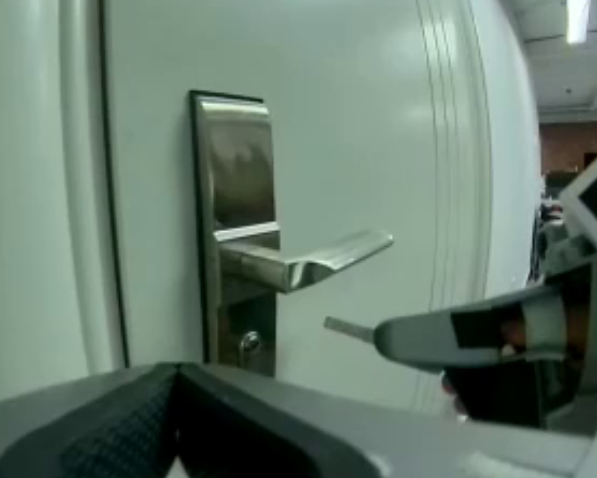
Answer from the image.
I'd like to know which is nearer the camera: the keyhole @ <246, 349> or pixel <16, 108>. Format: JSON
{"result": "pixel <16, 108>"}
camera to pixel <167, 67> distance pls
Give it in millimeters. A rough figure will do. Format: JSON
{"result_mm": 183}
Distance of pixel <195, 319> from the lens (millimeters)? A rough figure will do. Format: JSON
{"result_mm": 222}
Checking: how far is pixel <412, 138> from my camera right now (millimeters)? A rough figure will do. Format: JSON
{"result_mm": 486}
